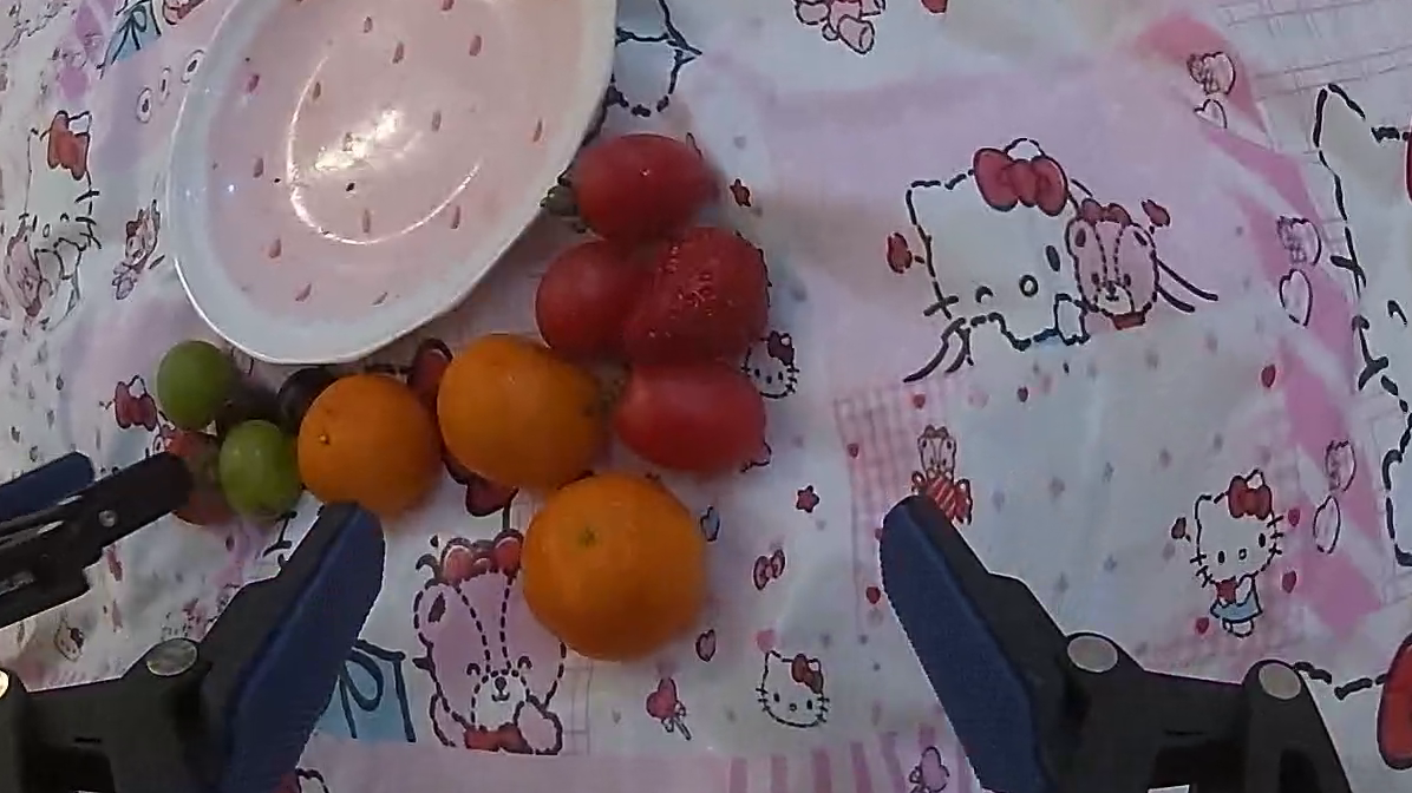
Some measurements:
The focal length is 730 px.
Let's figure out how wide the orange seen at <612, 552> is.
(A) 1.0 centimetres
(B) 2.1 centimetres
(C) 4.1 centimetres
(C) 4.1 centimetres
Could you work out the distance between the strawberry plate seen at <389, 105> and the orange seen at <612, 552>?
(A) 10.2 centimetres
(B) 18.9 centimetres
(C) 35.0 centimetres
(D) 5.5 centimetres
(B) 18.9 centimetres
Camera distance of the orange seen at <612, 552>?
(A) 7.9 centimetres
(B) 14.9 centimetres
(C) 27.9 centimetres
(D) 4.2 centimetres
(B) 14.9 centimetres
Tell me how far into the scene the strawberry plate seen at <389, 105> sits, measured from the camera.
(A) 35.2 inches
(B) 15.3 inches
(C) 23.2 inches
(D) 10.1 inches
(D) 10.1 inches
